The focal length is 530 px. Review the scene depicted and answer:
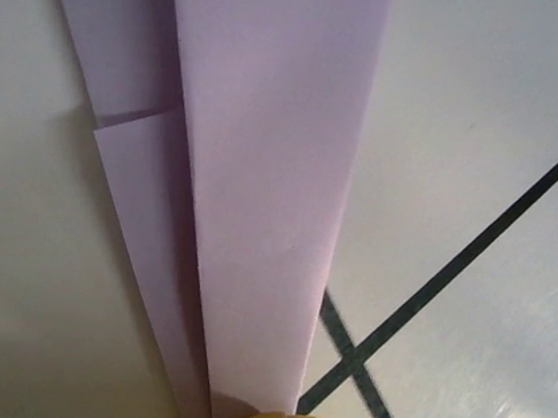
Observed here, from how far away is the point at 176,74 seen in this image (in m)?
0.080

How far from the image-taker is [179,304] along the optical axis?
8.1 cm

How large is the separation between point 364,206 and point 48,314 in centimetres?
5.9

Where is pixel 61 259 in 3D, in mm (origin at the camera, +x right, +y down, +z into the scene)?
(-31, 7, 74)

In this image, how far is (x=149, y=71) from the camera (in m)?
0.078

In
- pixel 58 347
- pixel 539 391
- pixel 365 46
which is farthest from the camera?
pixel 539 391

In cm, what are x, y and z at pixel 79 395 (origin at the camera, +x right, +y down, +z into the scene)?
(-2.9, 2.7, 7.5)

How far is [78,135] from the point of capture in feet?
0.248

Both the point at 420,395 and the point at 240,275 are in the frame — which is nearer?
the point at 240,275

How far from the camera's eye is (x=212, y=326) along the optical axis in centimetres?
8.2

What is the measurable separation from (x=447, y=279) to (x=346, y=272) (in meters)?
0.028

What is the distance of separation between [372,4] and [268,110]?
30 mm

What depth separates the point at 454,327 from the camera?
0.381 ft

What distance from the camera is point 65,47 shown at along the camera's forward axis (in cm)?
7.5

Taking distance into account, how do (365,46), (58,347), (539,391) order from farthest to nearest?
(539,391) → (365,46) → (58,347)

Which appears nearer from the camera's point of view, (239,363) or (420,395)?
(239,363)

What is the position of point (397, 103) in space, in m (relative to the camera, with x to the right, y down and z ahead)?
(0.023, -0.021, 0.106)

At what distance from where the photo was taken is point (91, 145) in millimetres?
76

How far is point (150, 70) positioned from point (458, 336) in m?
0.085

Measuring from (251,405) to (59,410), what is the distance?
30mm

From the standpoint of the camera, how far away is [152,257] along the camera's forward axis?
7.9cm

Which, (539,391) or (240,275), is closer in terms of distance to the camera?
(240,275)
